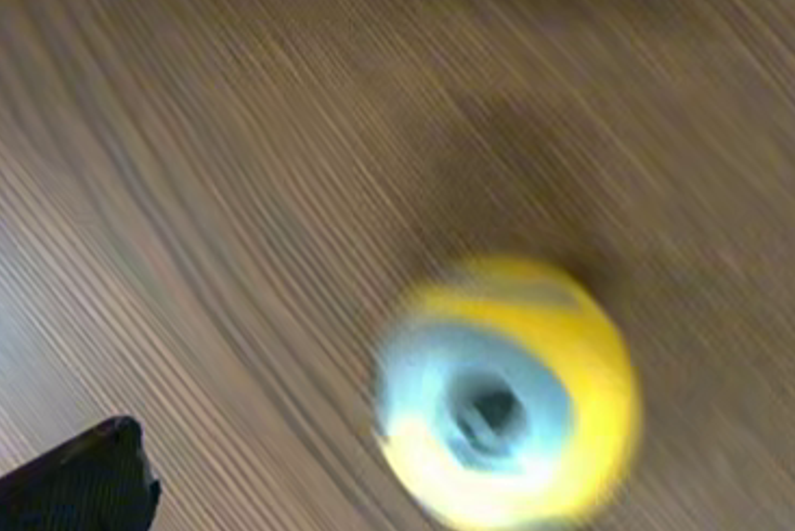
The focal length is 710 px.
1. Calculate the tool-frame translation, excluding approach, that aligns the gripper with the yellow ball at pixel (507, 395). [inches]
right 0.1, down 0.9
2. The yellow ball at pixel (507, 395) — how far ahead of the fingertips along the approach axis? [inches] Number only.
1.4
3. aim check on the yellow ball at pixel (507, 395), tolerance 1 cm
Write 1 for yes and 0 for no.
0
